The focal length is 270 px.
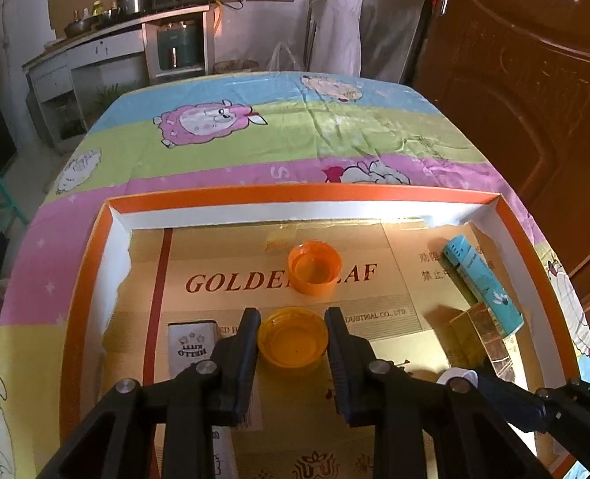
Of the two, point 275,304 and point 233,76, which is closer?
point 275,304

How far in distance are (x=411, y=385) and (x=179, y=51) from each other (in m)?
1.65

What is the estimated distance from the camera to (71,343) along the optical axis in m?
0.09

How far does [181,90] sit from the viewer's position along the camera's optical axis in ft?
1.10

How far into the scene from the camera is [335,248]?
0.17 m

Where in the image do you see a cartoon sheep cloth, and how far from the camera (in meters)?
(253, 123), 0.266 meters

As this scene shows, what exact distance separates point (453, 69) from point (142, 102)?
838 mm

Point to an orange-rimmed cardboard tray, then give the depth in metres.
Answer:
(297, 194), 0.162 metres

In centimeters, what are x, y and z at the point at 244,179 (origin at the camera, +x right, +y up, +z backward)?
(-3.9, 4.7, -20.8)

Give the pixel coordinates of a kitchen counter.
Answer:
(121, 31)

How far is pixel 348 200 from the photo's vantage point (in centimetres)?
17.0

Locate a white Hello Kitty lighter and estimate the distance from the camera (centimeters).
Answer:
(191, 346), 11.1 centimeters

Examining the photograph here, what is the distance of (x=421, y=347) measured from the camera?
130 millimetres

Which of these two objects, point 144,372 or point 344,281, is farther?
point 344,281

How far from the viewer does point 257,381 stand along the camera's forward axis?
0.374 feet

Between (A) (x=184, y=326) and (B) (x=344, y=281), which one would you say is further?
(B) (x=344, y=281)

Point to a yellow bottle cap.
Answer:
[293, 341]

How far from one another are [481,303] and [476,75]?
743 millimetres

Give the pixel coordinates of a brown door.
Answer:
[539, 92]

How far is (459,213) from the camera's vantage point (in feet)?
0.62

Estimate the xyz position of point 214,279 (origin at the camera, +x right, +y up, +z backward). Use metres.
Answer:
(-0.046, -0.023, -0.150)

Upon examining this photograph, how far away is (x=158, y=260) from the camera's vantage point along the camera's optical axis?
0.506ft

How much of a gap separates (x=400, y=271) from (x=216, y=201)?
0.12m
